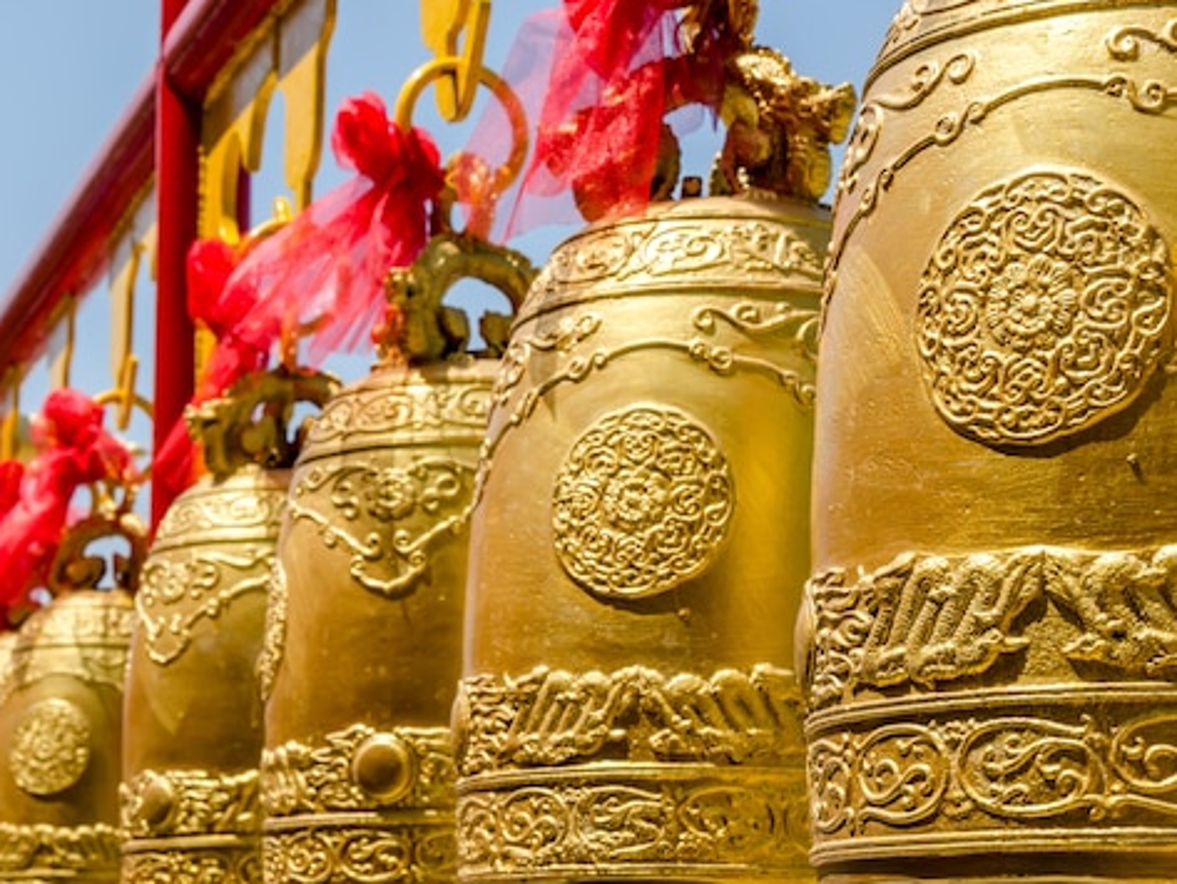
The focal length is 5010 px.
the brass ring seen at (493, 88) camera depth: 3.65 m
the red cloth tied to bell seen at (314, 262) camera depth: 3.87 m
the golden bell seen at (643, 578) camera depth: 3.16 m
